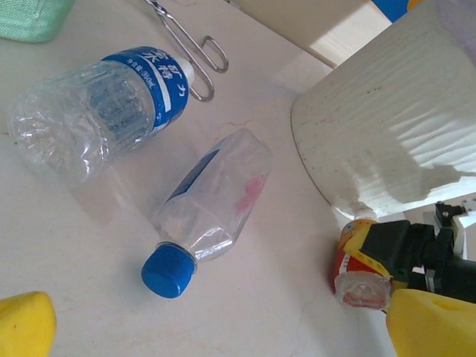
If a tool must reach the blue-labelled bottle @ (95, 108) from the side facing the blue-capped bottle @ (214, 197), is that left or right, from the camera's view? right
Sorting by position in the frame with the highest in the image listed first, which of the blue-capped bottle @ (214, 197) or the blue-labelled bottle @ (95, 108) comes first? the blue-labelled bottle
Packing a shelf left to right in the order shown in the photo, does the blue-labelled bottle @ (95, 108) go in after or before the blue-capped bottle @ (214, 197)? before
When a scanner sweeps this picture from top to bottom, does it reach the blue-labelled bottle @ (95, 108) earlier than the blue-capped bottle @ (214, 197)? yes
